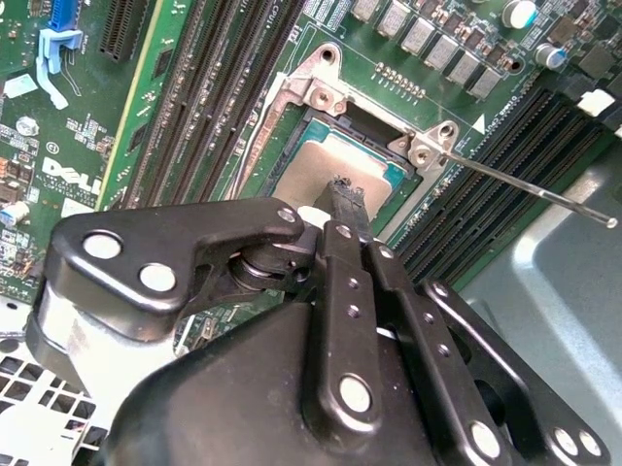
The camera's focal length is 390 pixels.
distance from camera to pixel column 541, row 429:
3.2 inches
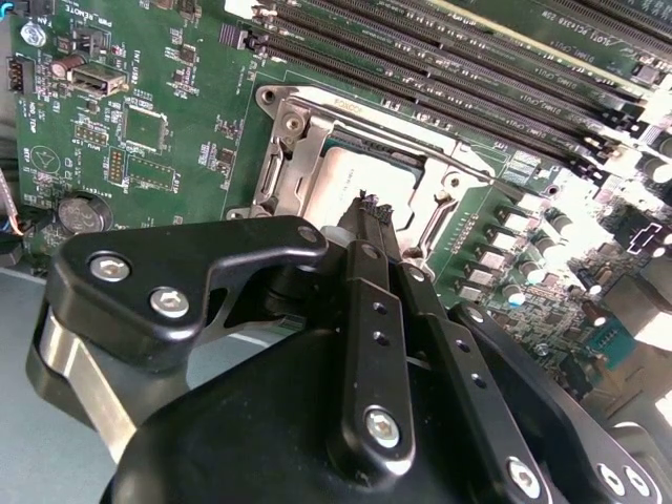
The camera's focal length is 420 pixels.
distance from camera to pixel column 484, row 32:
5.7 inches
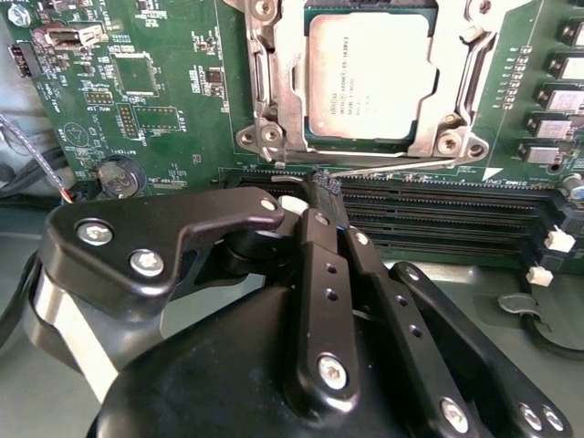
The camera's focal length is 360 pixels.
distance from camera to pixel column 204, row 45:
5.4 inches
